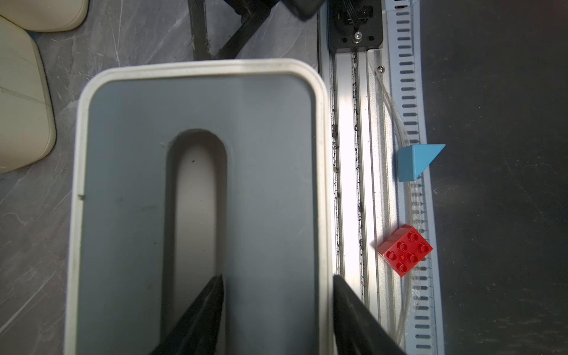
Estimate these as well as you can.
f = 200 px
how far forward along the gripper's pointing direction is the grey slotted lid seen at (269, 153) relative to the finger tips
Use millimeters. Answer: Projected onto the approach axis, the distance from the fingertips to the grey slotted lid seen at (269, 153) comes to 19 millimetres.
how much to move the arm left or right and up or down so it lines up with the grey slotted lid seen at (269, 153)
Use millimeters. Answer: Getting the TCP in line with the grey slotted lid seen at (269, 153) takes 4 millimetres left and 56 millimetres up.
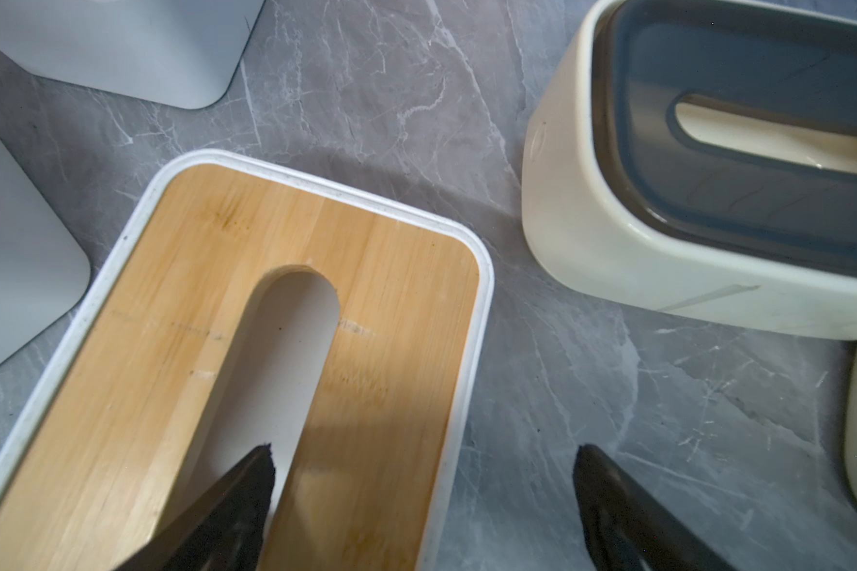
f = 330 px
how far forward along the gripper's pointing direction is the bamboo box seen at (211, 276) relative to the finger tips
Use millimeters. Answer: Projected onto the approach axis, the distance from the fingertips to the bamboo box seen at (211, 276) comes to 36 millimetres.
how much to move the arm left or right and up or down so it lines up with the bamboo box seen at (211, 276)
Use millimeters. Answer: Getting the TCP in line with the bamboo box seen at (211, 276) takes 73 millimetres left and 39 millimetres up.
